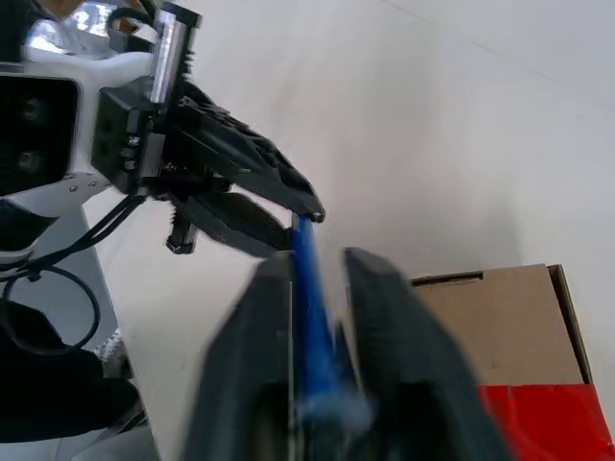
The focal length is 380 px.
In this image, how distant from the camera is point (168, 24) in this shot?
0.14m

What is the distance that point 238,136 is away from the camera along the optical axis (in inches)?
5.64

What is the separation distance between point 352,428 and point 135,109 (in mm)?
127

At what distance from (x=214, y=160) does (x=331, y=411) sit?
10.7 centimetres

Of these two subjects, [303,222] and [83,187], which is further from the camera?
[83,187]

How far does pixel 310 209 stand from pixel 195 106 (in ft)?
0.23

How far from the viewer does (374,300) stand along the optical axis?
2.84 inches

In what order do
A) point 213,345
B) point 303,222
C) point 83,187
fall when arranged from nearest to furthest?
point 213,345
point 303,222
point 83,187

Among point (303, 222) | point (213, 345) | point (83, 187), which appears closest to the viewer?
point (213, 345)

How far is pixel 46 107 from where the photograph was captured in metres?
0.13

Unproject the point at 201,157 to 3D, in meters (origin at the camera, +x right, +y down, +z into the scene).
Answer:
(-0.040, -0.029, 0.151)

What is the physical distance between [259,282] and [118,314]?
308mm

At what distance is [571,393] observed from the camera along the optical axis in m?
0.14

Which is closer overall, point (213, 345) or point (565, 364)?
point (213, 345)

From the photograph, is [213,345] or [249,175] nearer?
[213,345]

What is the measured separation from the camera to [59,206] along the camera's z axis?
22.8 cm

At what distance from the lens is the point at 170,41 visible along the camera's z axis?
0.14m

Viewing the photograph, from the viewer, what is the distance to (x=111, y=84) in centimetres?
14.6

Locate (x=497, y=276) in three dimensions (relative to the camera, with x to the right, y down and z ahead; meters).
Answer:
(0.092, 0.022, 0.174)

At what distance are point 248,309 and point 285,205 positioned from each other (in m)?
0.07

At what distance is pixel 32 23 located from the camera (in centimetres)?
14.0

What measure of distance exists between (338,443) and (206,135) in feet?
0.39

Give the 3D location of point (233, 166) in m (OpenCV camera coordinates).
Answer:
(-0.025, -0.024, 0.142)
